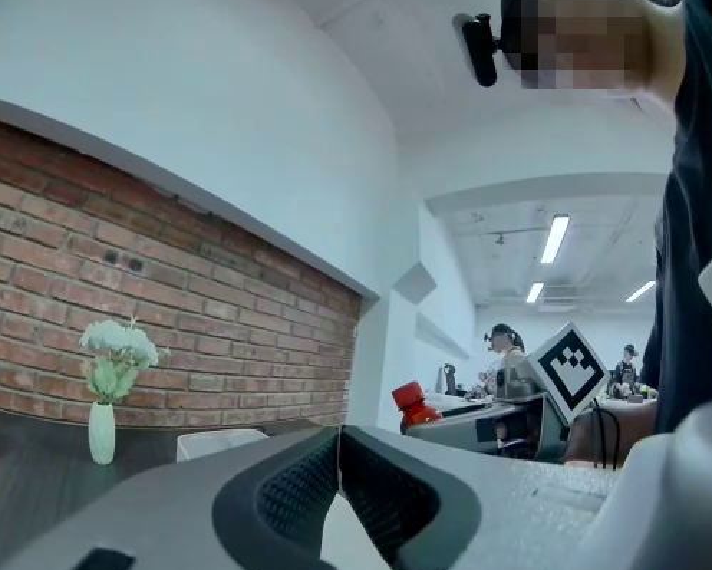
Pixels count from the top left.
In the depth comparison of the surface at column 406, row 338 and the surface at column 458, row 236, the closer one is the surface at column 406, row 338.
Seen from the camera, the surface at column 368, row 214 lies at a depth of 1.22 m.
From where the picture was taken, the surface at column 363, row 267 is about 1.13 m away.
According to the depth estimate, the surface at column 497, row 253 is 3.44 m from the camera.
